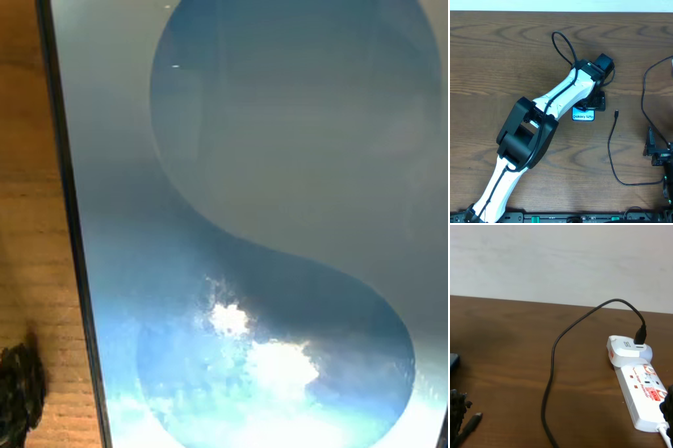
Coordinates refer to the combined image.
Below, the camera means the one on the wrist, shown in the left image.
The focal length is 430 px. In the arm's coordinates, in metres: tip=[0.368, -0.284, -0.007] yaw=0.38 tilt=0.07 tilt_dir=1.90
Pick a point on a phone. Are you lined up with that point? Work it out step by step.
Phone: at (275, 197)
Where the gripper would land: (235, 388)
Gap right in the picture ≈ 0.006 m
Gap up in the picture ≈ 0.046 m
Picture right, in the arm's axes = (cos(yaw), sin(yaw)) = (cos(0.38), sin(0.38)) = (0.929, 0.371)
Picture up, in the arm's axes = (-sin(yaw), cos(yaw)) = (-0.371, 0.929)
Move = gap right × picture right + gap up × picture up = 0.006 × (0.929, 0.371) + 0.046 × (-0.371, 0.929) = (-0.011, 0.045) m
Target = tip + move = (0.368, -0.284) + (-0.011, 0.045) = (0.357, -0.239) m
Length of the move = √((-0.011)² + 0.045²) = 0.046 m
Lined up (within 0.02 m)? 0.046 ≥ 0.02, so no
